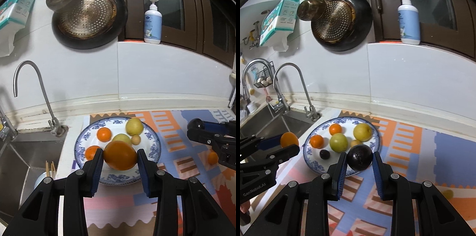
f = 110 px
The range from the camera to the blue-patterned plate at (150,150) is 0.253 m.
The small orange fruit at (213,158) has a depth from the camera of 0.193 m.
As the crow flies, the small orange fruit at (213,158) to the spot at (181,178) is 0.108 m.
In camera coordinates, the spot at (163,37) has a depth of 0.327 m.
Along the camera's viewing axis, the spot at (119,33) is 0.260 m out.
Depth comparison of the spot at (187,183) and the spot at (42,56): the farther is the spot at (42,56).
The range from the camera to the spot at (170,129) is 0.323 m.
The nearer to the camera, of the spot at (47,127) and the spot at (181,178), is the spot at (181,178).
